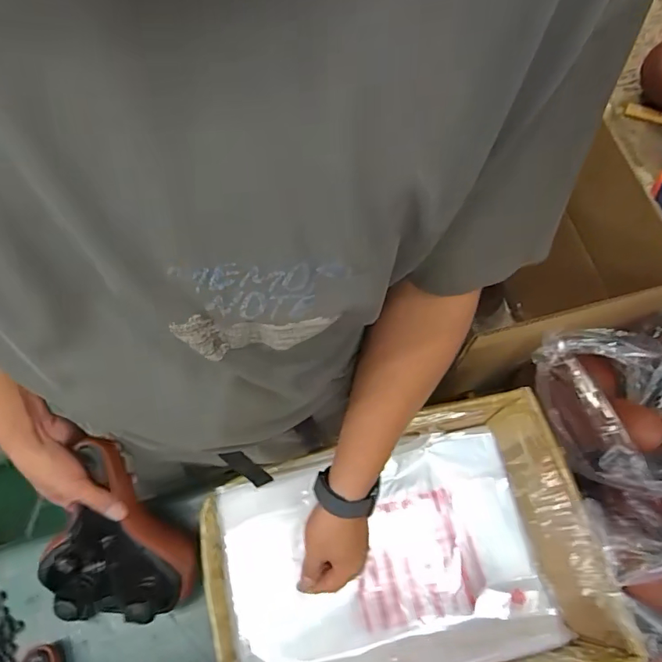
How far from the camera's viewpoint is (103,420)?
356 mm

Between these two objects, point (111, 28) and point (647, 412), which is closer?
point (111, 28)

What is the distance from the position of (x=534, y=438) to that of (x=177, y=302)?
45.5cm

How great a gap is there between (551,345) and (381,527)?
13.17 inches

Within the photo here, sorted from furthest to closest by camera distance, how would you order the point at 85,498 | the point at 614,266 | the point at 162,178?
the point at 614,266 > the point at 85,498 > the point at 162,178

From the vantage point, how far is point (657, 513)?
600 mm

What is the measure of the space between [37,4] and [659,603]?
58.4 centimetres

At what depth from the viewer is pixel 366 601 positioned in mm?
613

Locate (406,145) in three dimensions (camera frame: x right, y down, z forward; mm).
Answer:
(29, -71, 201)

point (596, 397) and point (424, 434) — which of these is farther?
point (424, 434)

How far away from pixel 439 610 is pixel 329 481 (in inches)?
10.69

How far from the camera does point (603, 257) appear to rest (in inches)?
31.38

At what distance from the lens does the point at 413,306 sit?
1.484 ft

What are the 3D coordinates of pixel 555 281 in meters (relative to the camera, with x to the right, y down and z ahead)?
(0.416, -0.086, 0.933)

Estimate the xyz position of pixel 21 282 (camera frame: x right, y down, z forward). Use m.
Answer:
(-0.145, -0.021, 0.231)

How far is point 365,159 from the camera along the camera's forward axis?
0.652 ft

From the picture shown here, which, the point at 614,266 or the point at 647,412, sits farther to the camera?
the point at 614,266

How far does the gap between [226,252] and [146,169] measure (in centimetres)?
4.8

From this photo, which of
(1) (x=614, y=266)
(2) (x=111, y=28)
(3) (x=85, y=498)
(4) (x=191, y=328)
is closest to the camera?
(2) (x=111, y=28)

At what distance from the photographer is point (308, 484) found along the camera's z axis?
25.59 inches

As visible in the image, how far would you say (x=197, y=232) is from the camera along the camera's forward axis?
0.21 metres

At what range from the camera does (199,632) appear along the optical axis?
62.7 centimetres

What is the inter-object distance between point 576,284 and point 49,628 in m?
0.97
